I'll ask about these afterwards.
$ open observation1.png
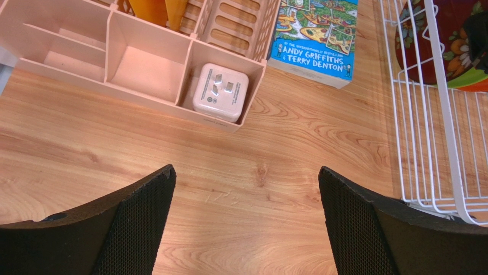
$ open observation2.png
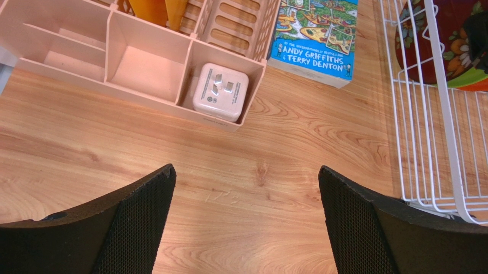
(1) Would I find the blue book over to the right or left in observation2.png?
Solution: right
